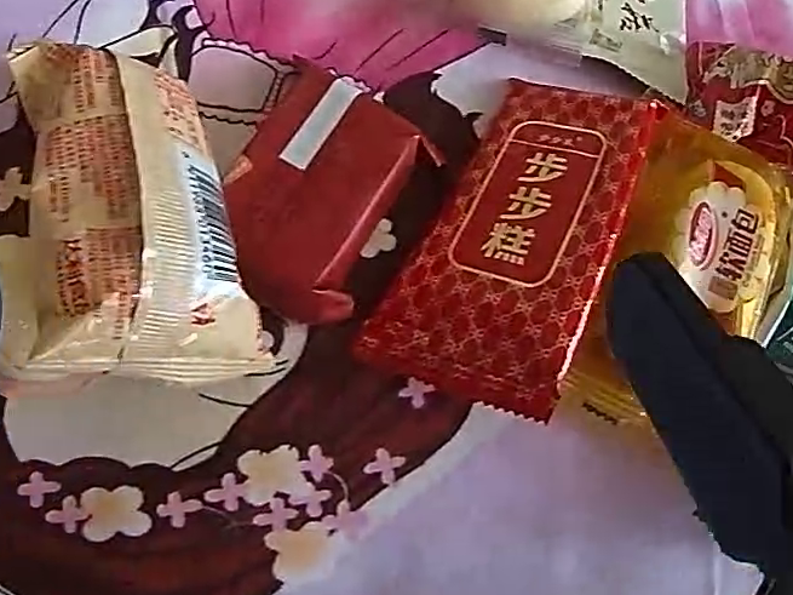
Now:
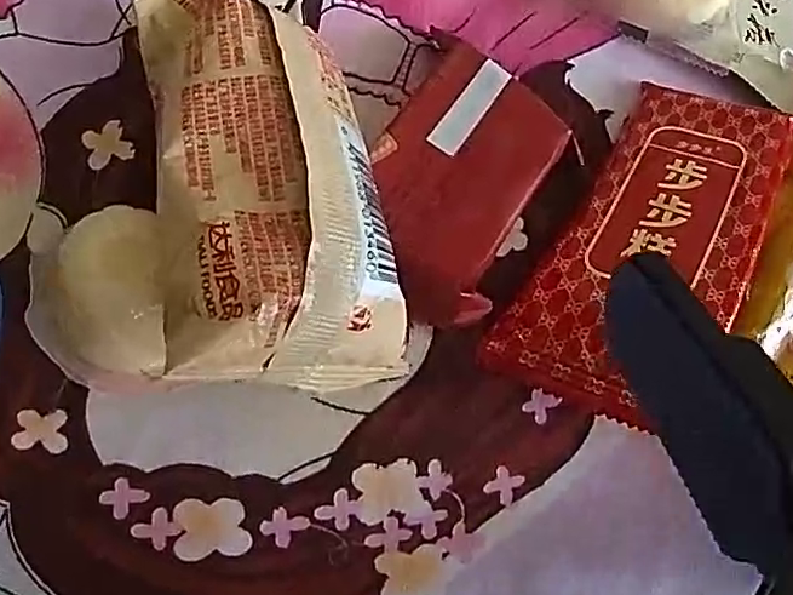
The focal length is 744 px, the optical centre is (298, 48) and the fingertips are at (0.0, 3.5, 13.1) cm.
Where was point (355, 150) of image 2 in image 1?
[196, 171]
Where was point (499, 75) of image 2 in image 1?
[350, 92]
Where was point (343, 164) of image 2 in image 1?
[179, 182]
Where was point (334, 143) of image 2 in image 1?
[171, 166]
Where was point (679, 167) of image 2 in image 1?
[539, 160]
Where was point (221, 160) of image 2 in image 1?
[77, 189]
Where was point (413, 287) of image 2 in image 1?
[267, 287]
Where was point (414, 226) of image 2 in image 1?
[266, 234]
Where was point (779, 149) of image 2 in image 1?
[639, 135]
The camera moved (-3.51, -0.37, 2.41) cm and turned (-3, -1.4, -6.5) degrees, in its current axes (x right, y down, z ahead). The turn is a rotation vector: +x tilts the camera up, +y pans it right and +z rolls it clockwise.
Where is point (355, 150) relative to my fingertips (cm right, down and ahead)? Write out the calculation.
Same point in image 1: (196, 171)
Lens distortion: small
With the camera's turn undone = (196, 171) rotated by (3, 1.4, 6.5) degrees = (204, 120)
Disparity in x = 204 - 355 = -151 px
Pixels from centre = 204 - 298 = -94 px
Depth = (focal length * move right - pixels from centre * move ahead) / disparity = (744 * (-3.51) - (-94) * 2.41) / (-151) = (-2611.44 - (-226.54)) / (-151) = -2384.9 / (-151) = 15.8 cm
Right of the camera = (x - centre x) * depth / focal length = (355 - 298) * 15.8 / 744 = 1.2 cm
Down from the camera = (y - centre y) * depth / focal length = (150 - 48) * 15.8 / 744 = 2.2 cm
Offset = (right, down, depth) - fingertips = (1.2, 2.2, 15.8) - (0.0, 3.5, 13.1) = (1.2, -1.3, 2.7) cm
Is that point where the fingertips would close? no
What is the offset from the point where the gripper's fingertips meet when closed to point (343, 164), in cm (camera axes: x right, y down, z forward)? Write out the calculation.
Same point in image 1: (179, 182)
Lens distortion: small
With the camera's turn undone = (179, 182) rotated by (3, 1.4, 6.5) degrees = (186, 129)
Disparity in x = 186 - 343 = -157 px
Pixels from centre = 186 - 298 = -112 px
Depth = (focal length * move right - pixels from centre * move ahead) / disparity = (744 * (-3.51) - (-112) * 2.41) / (-157) = (-2611.44 - (-269.92)) / (-157) = -2341.52 / (-157) = 14.9 cm
Right of the camera = (x - centre x) * depth / focal length = (343 - 298) * 14.9 / 744 = 0.9 cm
Down from the camera = (y - centre y) * depth / focal length = (164 - 48) * 14.9 / 744 = 2.3 cm
Offset = (right, down, depth) - fingertips = (0.9, 2.3, 14.9) - (0.0, 3.5, 13.1) = (0.9, -1.2, 1.8) cm
Is that point where the fingertips would close? no
